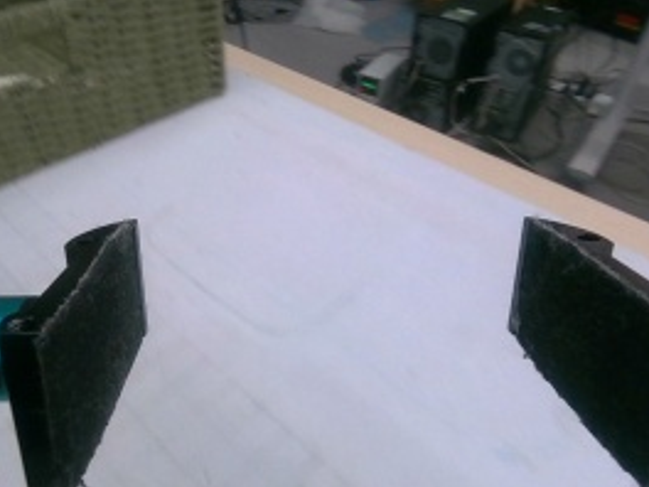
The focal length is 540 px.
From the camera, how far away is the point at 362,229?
15.04 inches

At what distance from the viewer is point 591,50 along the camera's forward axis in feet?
7.95

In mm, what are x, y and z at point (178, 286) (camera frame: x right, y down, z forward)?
(-92, 27, 327)

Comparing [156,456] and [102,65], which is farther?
[102,65]

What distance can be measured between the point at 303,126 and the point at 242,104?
70 millimetres

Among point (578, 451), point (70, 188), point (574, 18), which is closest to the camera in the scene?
point (578, 451)

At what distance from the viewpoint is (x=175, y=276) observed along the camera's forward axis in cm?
33.2

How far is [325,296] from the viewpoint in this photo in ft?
1.09

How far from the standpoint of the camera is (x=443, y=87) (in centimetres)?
168.2

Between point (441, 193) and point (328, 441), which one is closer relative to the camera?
point (328, 441)

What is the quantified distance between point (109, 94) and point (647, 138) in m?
1.95

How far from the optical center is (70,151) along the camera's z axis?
1.363ft

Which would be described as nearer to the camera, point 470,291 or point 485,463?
point 485,463

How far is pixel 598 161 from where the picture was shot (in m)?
1.61

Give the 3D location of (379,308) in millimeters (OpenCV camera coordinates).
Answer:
(32, 39, 329)

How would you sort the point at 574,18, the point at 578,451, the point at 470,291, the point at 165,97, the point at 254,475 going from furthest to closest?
the point at 574,18, the point at 165,97, the point at 470,291, the point at 578,451, the point at 254,475

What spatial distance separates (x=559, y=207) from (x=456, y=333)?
17.7cm

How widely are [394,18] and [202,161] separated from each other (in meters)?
2.48

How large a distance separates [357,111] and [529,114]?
56.24 inches

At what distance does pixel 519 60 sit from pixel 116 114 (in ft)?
4.80

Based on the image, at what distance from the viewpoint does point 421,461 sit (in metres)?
0.26

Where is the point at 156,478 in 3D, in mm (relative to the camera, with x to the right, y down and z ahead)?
(-77, 107, 239)

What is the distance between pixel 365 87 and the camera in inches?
69.03
